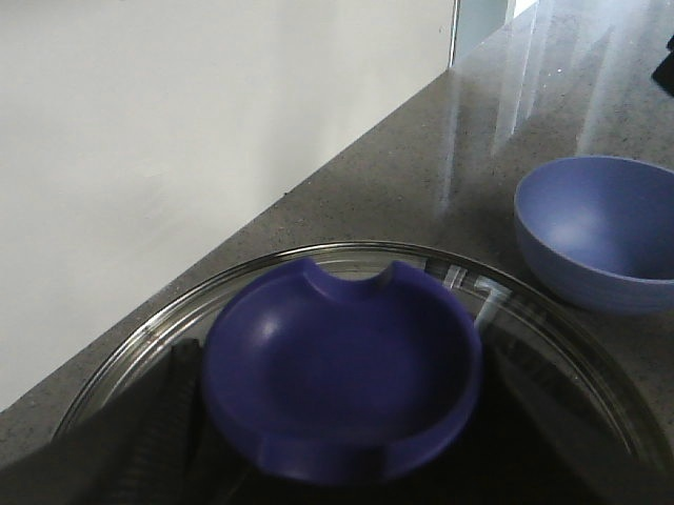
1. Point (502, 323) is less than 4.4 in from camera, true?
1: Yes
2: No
2
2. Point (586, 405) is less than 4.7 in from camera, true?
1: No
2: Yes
1
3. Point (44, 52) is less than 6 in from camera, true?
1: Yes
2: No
2
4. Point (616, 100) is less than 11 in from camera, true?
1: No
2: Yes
1
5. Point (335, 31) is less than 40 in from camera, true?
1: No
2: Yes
2
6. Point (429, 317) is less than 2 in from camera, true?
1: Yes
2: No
2
